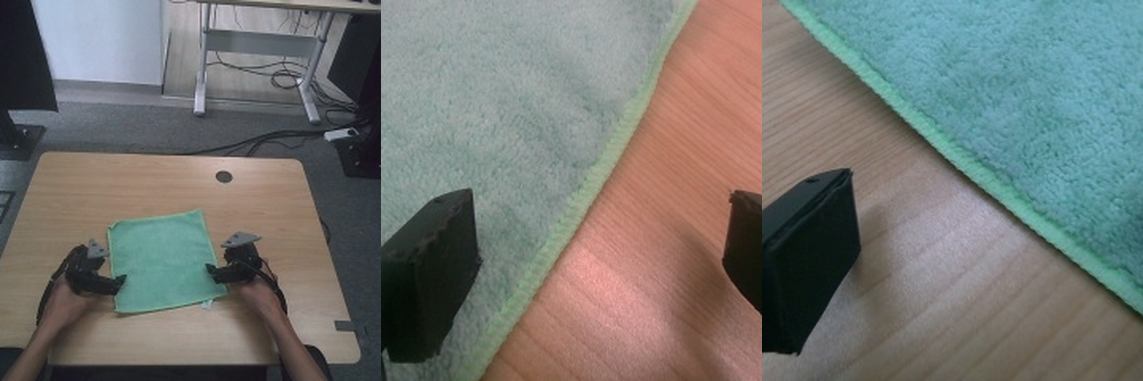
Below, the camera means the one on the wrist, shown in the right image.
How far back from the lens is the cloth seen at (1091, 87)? ~10.4 cm
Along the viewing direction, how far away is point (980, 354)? ~9.1 cm
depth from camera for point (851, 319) ~9.8 cm
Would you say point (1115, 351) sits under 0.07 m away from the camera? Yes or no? no
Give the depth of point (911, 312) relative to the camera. ~9.7 cm
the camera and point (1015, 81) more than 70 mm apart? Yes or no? yes
